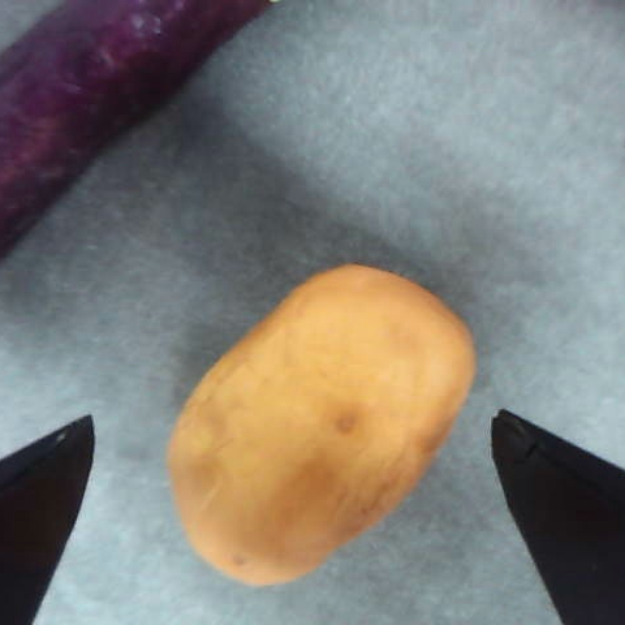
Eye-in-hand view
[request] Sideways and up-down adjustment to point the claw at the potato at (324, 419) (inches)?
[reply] Right 0.3 inches, up 0.1 inches.
